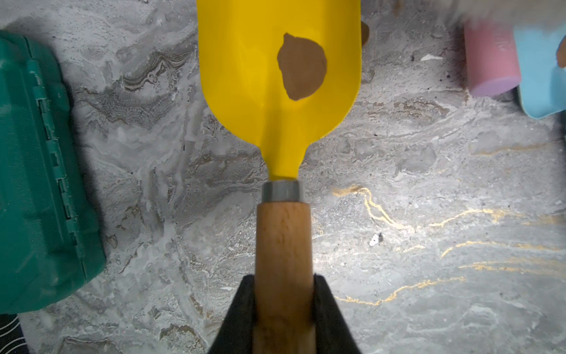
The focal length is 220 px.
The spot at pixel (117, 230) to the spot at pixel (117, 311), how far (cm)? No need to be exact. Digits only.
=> 9
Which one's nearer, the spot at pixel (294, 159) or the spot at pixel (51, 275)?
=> spot at pixel (294, 159)
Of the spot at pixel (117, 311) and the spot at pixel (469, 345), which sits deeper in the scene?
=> spot at pixel (117, 311)
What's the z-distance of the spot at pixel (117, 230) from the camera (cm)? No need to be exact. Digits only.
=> 25
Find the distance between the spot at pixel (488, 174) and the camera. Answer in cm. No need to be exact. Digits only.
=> 17
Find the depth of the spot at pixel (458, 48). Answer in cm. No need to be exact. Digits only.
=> 17
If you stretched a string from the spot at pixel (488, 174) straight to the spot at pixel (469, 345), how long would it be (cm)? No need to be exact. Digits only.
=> 13
